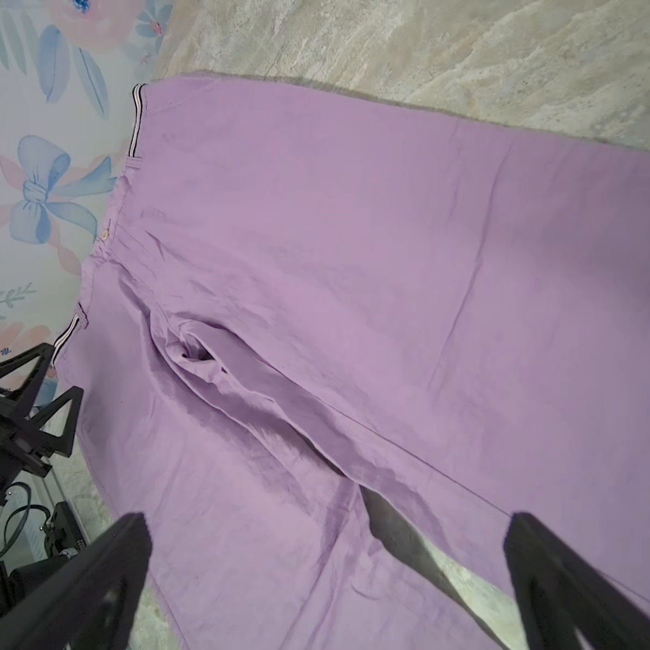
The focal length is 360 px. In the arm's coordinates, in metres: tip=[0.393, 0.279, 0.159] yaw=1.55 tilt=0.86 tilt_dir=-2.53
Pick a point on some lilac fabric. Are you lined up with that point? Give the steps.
Lilac fabric: at (560, 328)
Going straight down, the gripper lands at: (476, 462)
Error right in the image ≈ 0.049 m
Error up in the image ≈ 0.069 m
Image right, in the arm's axes = (cos(yaw), sin(yaw)) = (cos(1.55), sin(1.55)) = (0.021, 1.000)
Image up, in the arm's axes = (-sin(yaw), cos(yaw)) = (-1.000, 0.021)
Move = error right × image right + error up × image up = 0.049 × (0.021, 1.000) + 0.069 × (-1.000, 0.021) = (-0.068, 0.050) m
Goal = tip + move = (0.393, 0.279) + (-0.068, 0.050) = (0.325, 0.329) m
Distance to move = √((-0.068)² + 0.050²) = 0.084 m
Lined up (within 0.02 m)? 0.084 ≥ 0.02, so no
